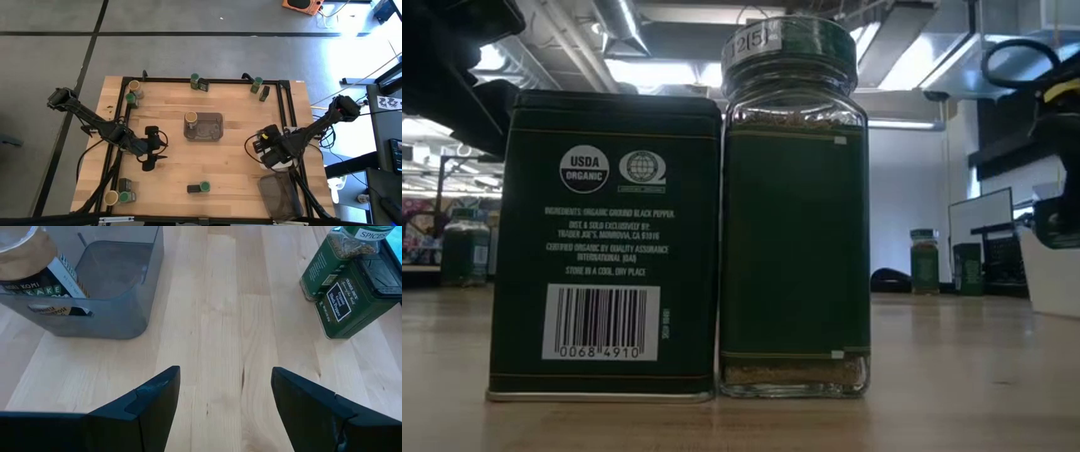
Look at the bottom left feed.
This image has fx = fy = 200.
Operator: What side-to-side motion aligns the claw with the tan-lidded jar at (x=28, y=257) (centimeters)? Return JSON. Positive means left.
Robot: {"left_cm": 14.7}
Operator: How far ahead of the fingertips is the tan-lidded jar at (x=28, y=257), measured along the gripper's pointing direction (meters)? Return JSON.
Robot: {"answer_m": 0.073}
